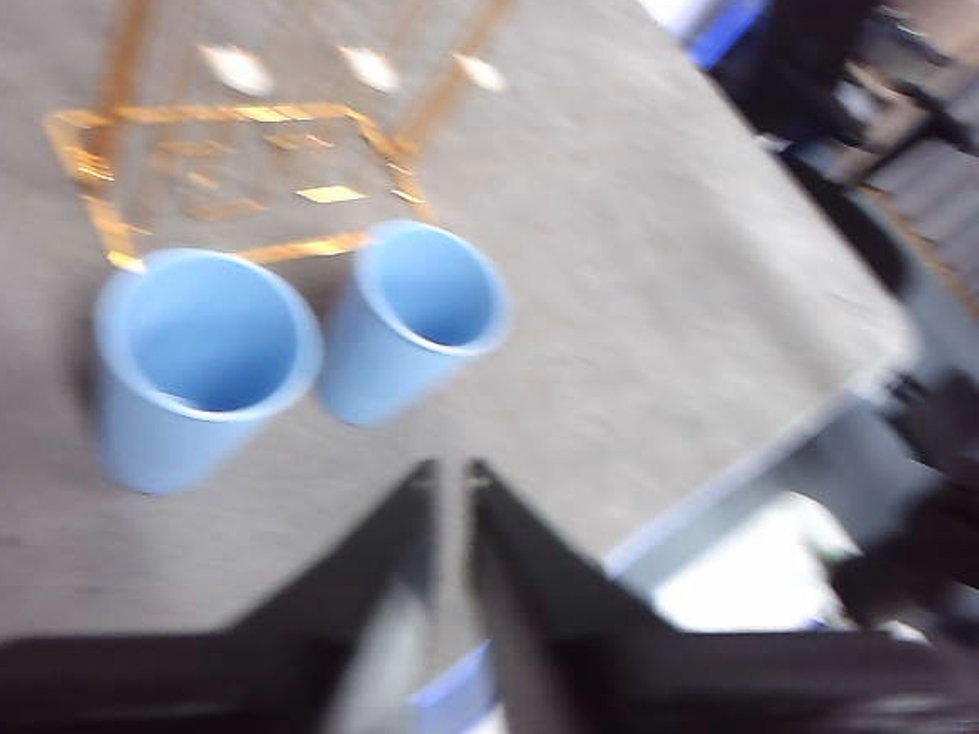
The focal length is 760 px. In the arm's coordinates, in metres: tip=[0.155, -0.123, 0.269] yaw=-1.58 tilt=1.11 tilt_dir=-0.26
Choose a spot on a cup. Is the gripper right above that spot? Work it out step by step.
Cup: at (422, 307)
Spot straight below the gripper: below the image
Gap right in the image ≈ 0.082 m
Gap up in the image ≈ 0.239 m
Image right, in the arm's axes = (cos(yaw), sin(yaw)) = (cos(-1.58), sin(-1.58)) = (-0.009, -1.000)
Image up, in the arm's axes = (-sin(yaw), cos(yaw)) = (1.000, -0.009)
Move = gap right × image right + gap up × image up = 0.082 × (-0.009, -1.000) + 0.239 × (1.000, -0.009) = (0.238, -0.084) m
Goal = tip + move = (0.155, -0.123) + (0.238, -0.084) = (0.393, -0.207) m
Length of the move = √(0.238² + (-0.084)²) = 0.252 m
Lined up (within 0.02 m)? 0.252 ≥ 0.02, so no
